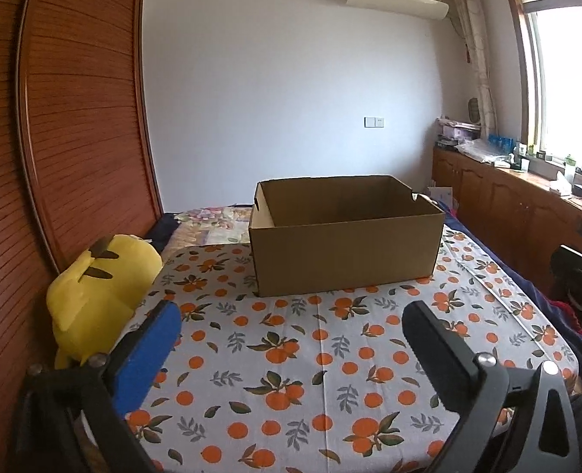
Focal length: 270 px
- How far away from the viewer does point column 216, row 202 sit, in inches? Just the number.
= 88.4
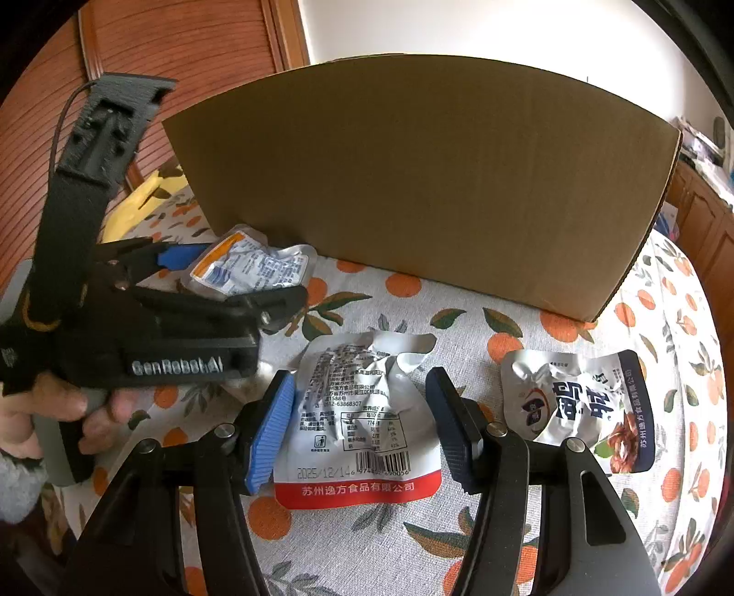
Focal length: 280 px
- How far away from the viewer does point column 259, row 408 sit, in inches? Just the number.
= 3.4
